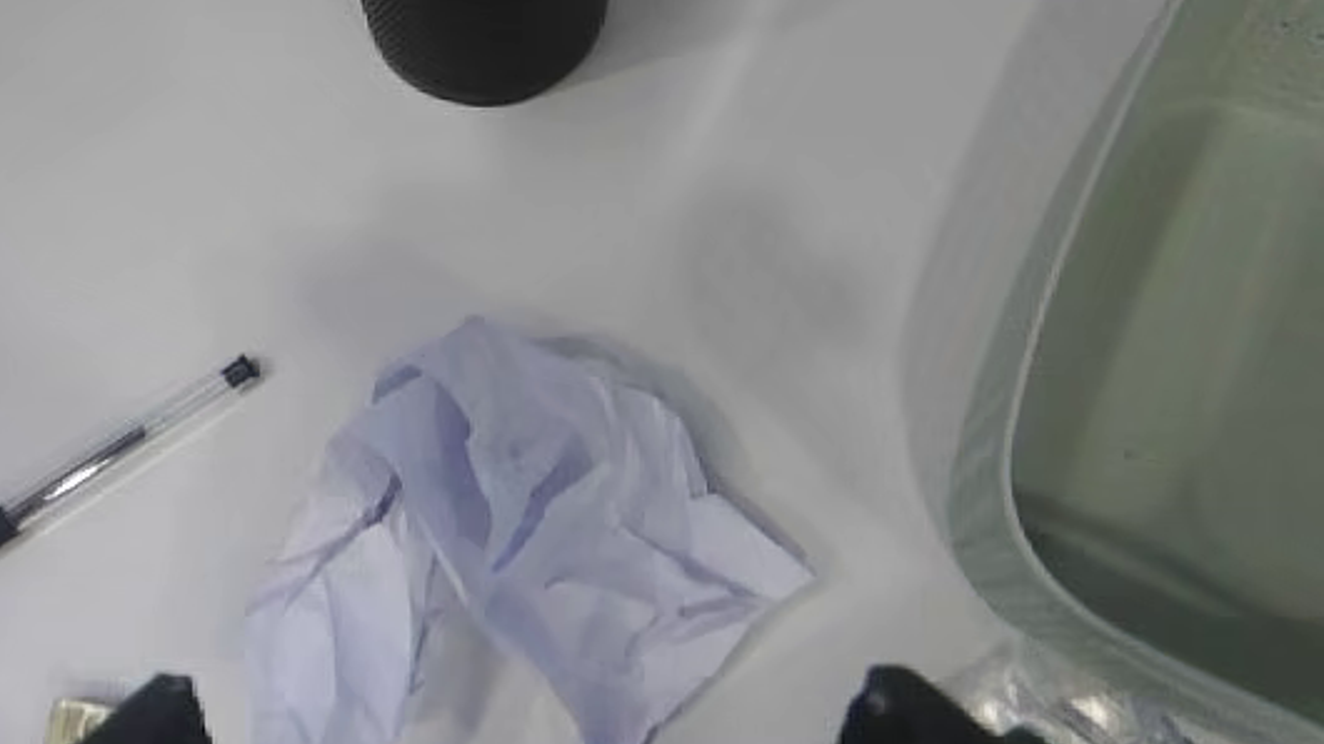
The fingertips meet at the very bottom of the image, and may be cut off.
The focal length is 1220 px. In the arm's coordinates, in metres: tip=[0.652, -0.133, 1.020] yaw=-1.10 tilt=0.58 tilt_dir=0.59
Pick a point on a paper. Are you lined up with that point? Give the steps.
Paper: at (528, 523)
Going straight down, the gripper lands at: (566, 662)
Offset right in the image ≈ -0.008 m
Offset up in the image ≈ 0.034 m
Image right, in the arm's axes = (cos(yaw), sin(yaw)) = (cos(-1.10), sin(-1.10)) = (0.454, -0.891)
Image up, in the arm's axes = (-sin(yaw), cos(yaw)) = (0.891, 0.454)
Move = offset right × image right + offset up × image up = -0.008 × (0.454, -0.891) + 0.034 × (0.891, 0.454) = (0.027, 0.023) m
New position = tip + move = (0.652, -0.133) + (0.027, 0.023) = (0.679, -0.110) m
Distance to move = √(0.027² + 0.023²) = 0.035 m
Lined up (within 0.02 m)? 0.035 ≥ 0.02, so no
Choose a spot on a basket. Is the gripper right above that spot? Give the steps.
Basket: at (1122, 323)
Going straight down, the gripper lands at: (566, 662)
Offset right in the image ≈ 0.163 m
Offset up in the image ≈ 0.095 m
Image right, in the arm's axes = (cos(yaw), sin(yaw)) = (cos(-1.10), sin(-1.10)) = (0.454, -0.891)
Image up, in the arm's axes = (-sin(yaw), cos(yaw)) = (0.891, 0.454)
Move = offset right × image right + offset up × image up = 0.163 × (0.454, -0.891) + 0.095 × (0.891, 0.454) = (0.159, -0.102) m
New position = tip + move = (0.652, -0.133) + (0.159, -0.102) = (0.811, -0.235) m
Distance to move = √(0.159² + (-0.102)²) = 0.189 m
Lined up (within 0.02 m)? 0.189 ≥ 0.02, so no
